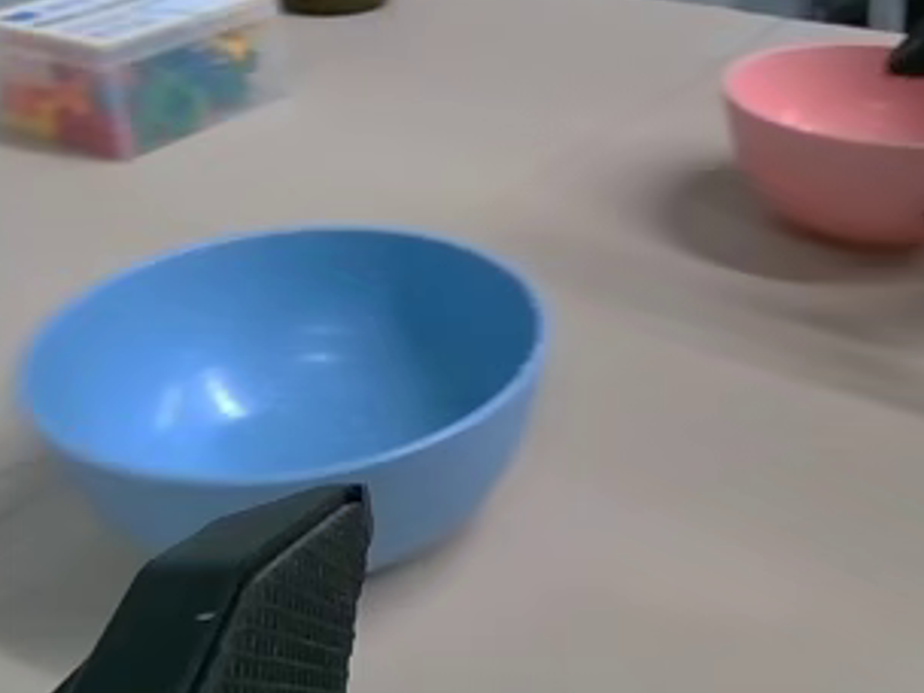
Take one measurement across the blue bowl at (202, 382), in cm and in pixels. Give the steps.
Real size ≈ 13.5 cm
Opposite edges: (23, 366), (531, 414)
Apparent size = √((531 − 23)² + (414 − 366)²) = 510 px
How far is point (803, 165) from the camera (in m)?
0.445
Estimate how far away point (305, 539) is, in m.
0.087
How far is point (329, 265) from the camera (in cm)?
37.5
